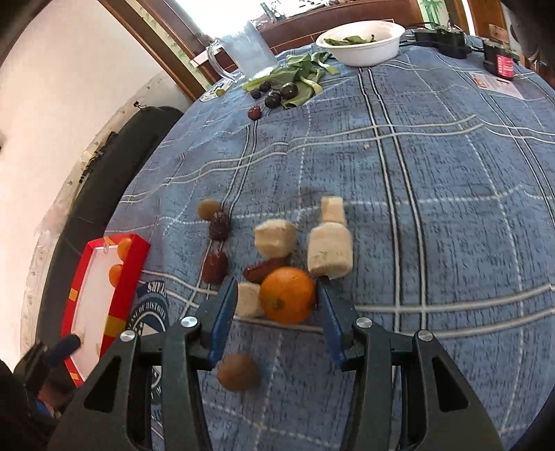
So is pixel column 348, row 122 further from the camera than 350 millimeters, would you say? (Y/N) N
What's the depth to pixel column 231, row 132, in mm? 290 millimeters
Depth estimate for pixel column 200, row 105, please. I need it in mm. 483 millimeters
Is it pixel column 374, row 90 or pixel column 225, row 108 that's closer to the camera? Pixel column 374, row 90
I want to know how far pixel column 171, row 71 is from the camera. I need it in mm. 1038 millimeters
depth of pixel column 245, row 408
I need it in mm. 101 millimeters
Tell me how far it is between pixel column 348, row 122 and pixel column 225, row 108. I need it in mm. 291 millimeters
